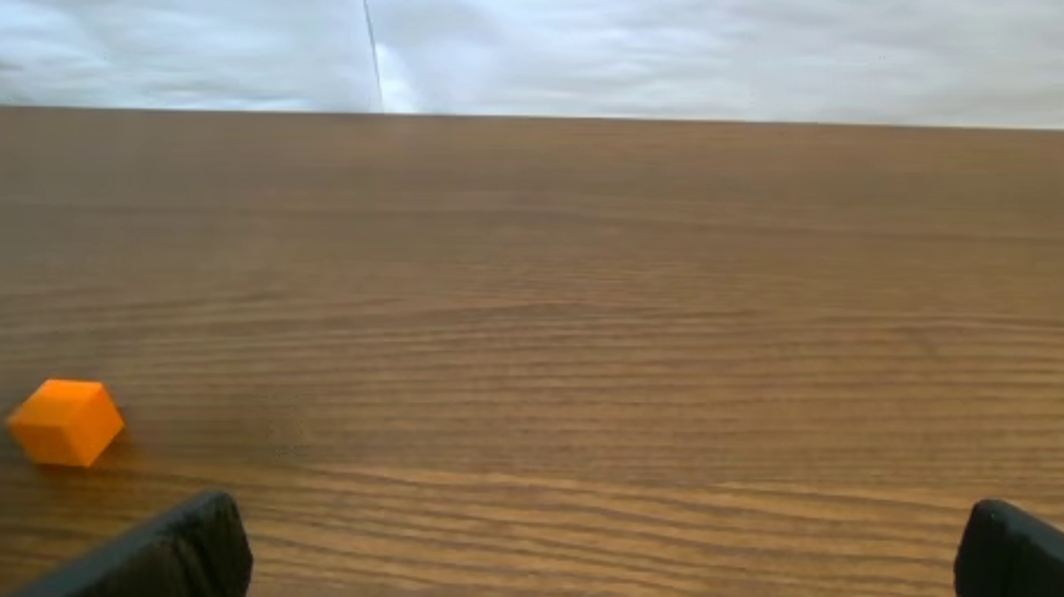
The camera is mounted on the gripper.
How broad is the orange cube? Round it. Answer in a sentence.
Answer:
The orange cube measures 4 cm across.
